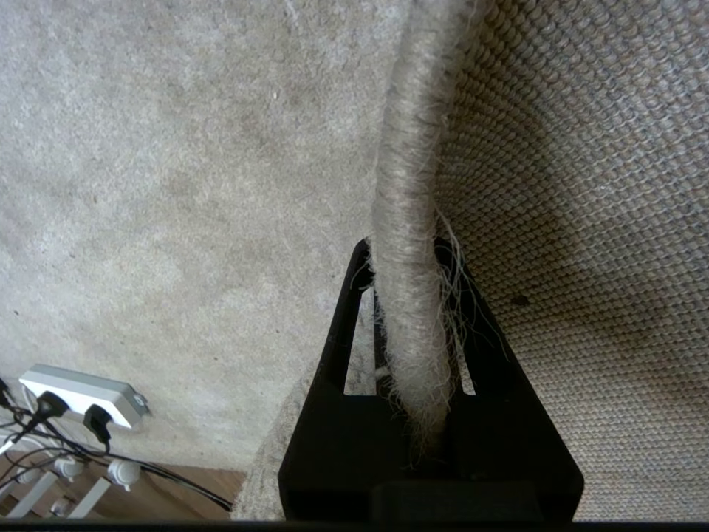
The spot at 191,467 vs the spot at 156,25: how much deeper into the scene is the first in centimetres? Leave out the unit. 45.2
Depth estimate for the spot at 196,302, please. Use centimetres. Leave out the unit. 42.7
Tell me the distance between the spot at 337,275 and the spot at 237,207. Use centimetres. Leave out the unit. 8.3
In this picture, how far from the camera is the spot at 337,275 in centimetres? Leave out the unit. 33.7
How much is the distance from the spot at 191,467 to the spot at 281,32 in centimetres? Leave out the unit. 67.1
